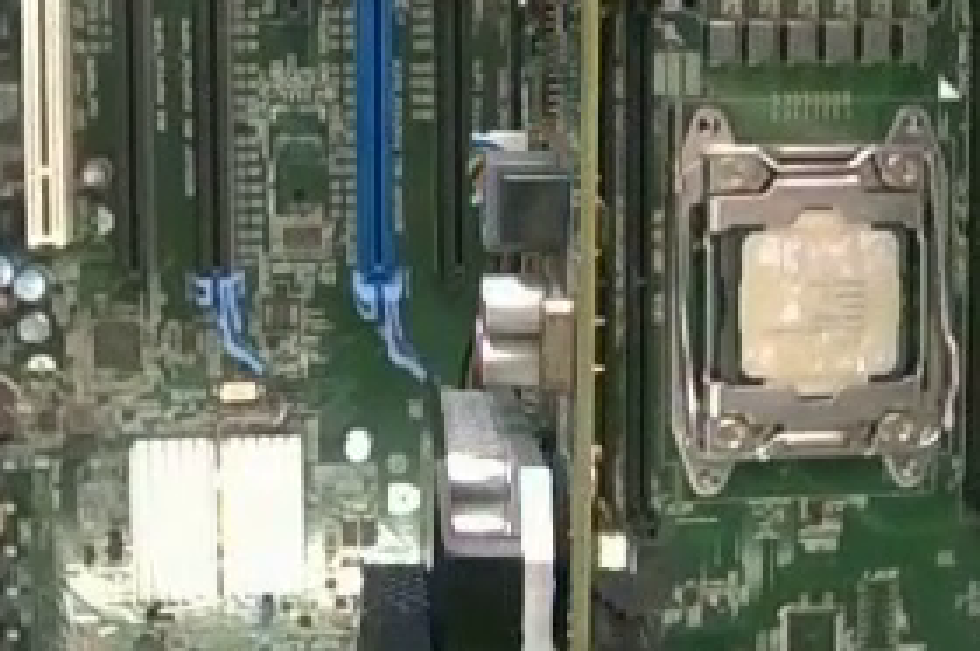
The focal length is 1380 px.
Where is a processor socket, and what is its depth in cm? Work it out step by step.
Pixel: (810, 246)
Endpoints: (815, 145), (815, 456)
Size in the image = 456 - 145 = 311 px
True size ≈ 8.3 cm
Depth = focal length * true size / size in the image = 1380 * 8.3 / 311 = 36.8 cm
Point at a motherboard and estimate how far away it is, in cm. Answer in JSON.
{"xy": [236, 82], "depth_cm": 35.1}
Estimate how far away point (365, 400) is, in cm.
35.8
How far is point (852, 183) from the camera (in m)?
0.363
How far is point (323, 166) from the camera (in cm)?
35.4
